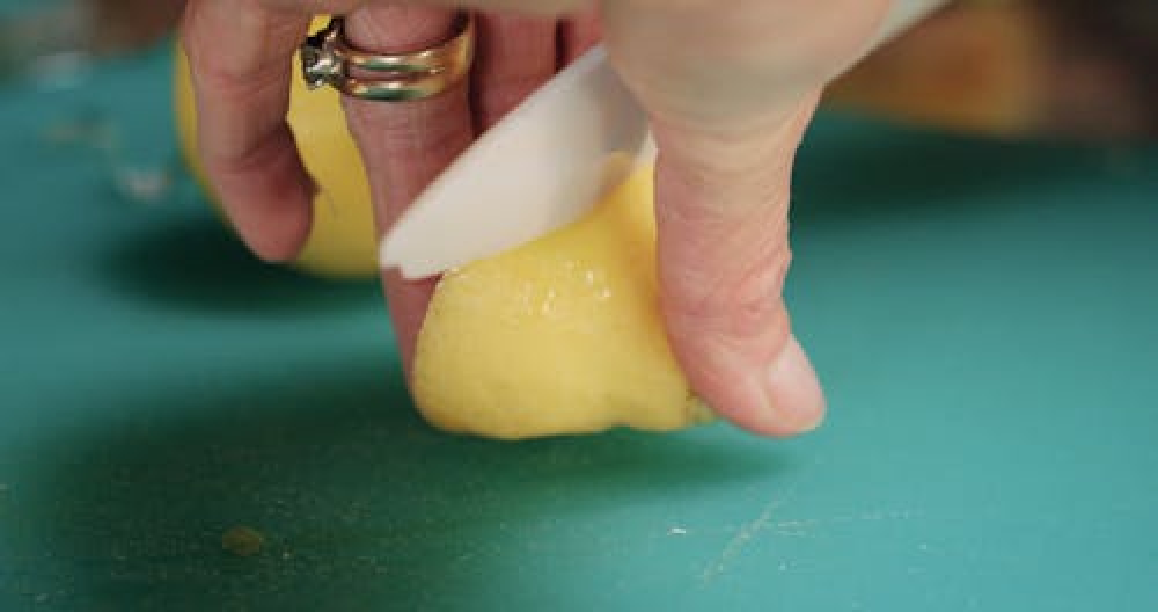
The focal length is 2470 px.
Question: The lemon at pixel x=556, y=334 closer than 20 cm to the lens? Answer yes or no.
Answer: No

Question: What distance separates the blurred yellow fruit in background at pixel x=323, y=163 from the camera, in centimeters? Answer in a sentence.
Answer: The estimated depth of the blurred yellow fruit in background at pixel x=323, y=163 from the camera is 39.1 cm.

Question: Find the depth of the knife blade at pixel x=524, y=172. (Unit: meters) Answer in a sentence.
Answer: Looking through the camera, the knife blade at pixel x=524, y=172 is about 0.339 m away.

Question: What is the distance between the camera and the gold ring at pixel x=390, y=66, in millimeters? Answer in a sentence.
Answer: The distance from the camera to the gold ring at pixel x=390, y=66 is 341 mm.

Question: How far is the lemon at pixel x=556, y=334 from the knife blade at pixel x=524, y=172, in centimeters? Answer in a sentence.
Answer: In the real scene, the lemon at pixel x=556, y=334 and the knife blade at pixel x=524, y=172 are separated by 2.6 cm, point to point.

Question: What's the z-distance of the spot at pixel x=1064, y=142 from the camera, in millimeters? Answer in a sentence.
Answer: In camera coordinates, the spot at pixel x=1064, y=142 has a depth of 478 mm.

